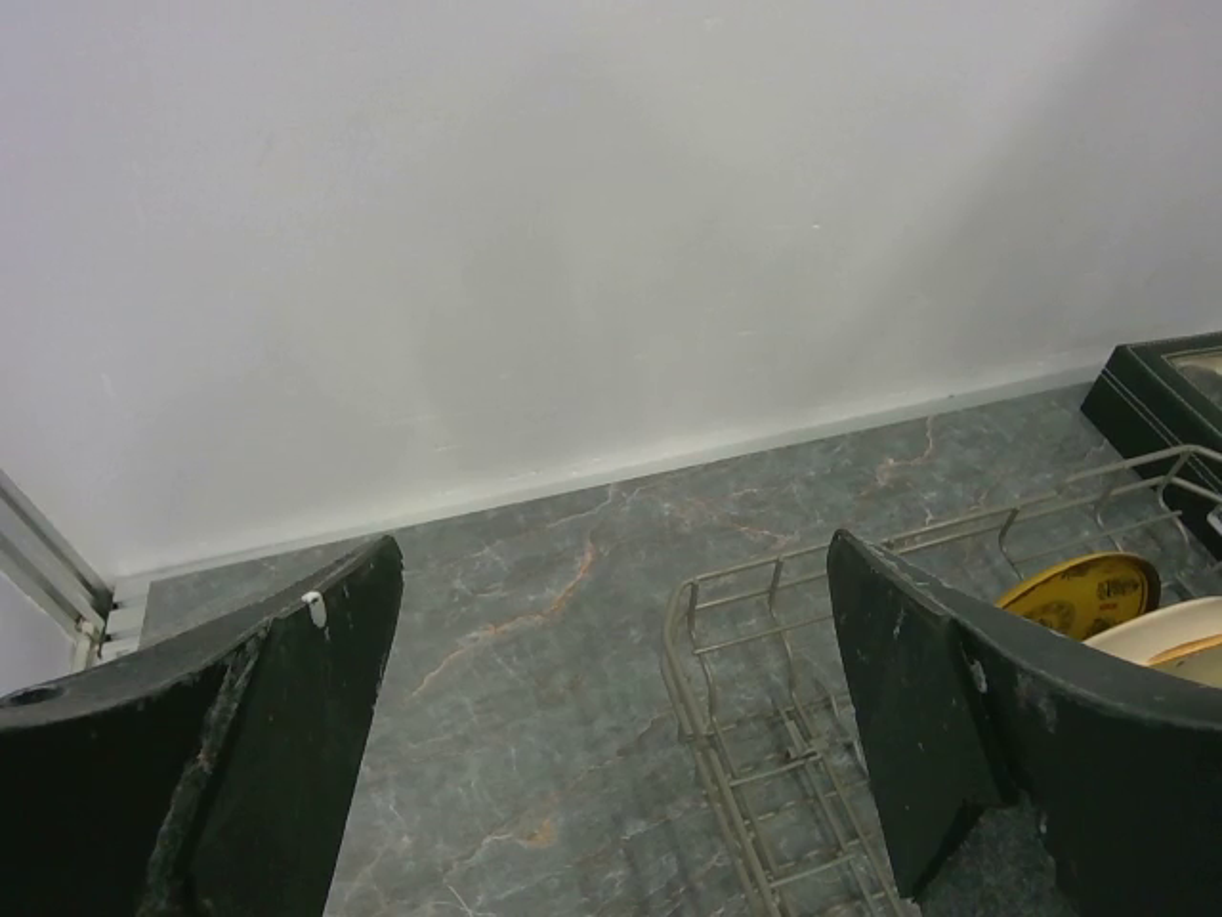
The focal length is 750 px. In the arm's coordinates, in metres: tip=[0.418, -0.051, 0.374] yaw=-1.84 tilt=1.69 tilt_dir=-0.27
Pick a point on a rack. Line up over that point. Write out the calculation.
Rack: at (764, 707)
Going straight down, the gripper lands: below the image
Error right in the image: about 0.085 m
Error up in the image: about 0.156 m
Image right, in the arm's axes = (cos(yaw), sin(yaw)) = (cos(-1.84), sin(-1.84)) = (-0.266, -0.964)
Image up, in the arm's axes = (-sin(yaw), cos(yaw)) = (0.964, -0.266)
Move = error right * image right + error up * image up = 0.085 * (-0.266, -0.964) + 0.156 * (0.964, -0.266) = (0.128, -0.123) m
New position = tip + move = (0.418, -0.051) + (0.128, -0.123) = (0.546, -0.174) m
Length of the move = sqrt(0.128^2 + (-0.123)^2) = 0.178 m
Already lined up (within 0.02 m)? 0.178 >= 0.02, so no
